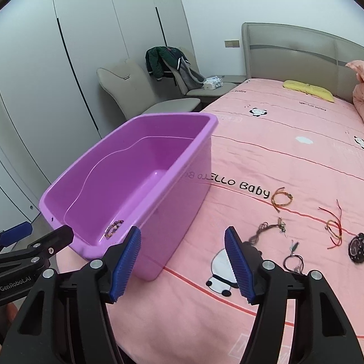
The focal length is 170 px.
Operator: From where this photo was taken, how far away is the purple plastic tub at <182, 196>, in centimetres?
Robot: Around 28.5 centimetres.
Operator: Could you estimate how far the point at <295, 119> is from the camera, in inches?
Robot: 26.4 inches.
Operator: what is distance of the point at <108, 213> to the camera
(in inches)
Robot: Roughly 16.2 inches.
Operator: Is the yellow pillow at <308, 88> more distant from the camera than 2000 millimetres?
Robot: no
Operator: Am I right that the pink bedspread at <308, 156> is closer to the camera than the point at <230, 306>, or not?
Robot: no
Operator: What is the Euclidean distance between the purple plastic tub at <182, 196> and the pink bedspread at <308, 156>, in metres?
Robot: About 0.482 metres apart.
